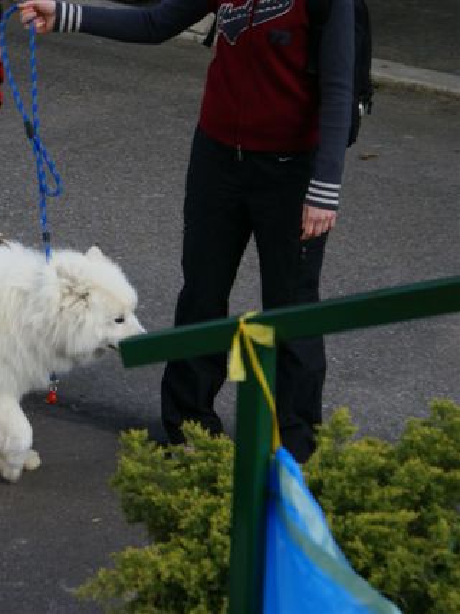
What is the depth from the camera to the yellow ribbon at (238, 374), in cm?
454.3
